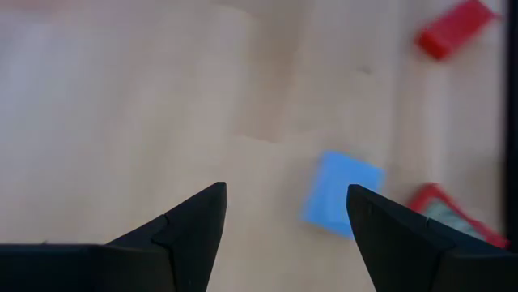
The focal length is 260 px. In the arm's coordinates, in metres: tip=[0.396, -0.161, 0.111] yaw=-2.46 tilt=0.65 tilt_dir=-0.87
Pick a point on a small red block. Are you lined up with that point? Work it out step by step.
Small red block: pixel (447, 33)
Where the gripper would land if lowered vertically: (276, 212)
Offset right in the picture ≈ 0.159 m
Offset up in the picture ≈ 0.156 m
Picture right, in the arm's axes = (cos(yaw), sin(yaw)) = (cos(-2.46), sin(-2.46)) = (-0.777, -0.630)
Picture up, in the arm's axes = (-sin(yaw), cos(yaw)) = (0.630, -0.777)
Move = offset right × picture right + offset up × picture up = 0.159 × (-0.777, -0.630) + 0.156 × (0.630, -0.777) = (-0.025, -0.221) m
New position = tip + move = (0.396, -0.161) + (-0.025, -0.221) = (0.371, -0.382) m
Length of the move = √((-0.025)² + (-0.221)²) = 0.222 m
Lined up (within 0.02 m)? 0.222 ≥ 0.02, so no
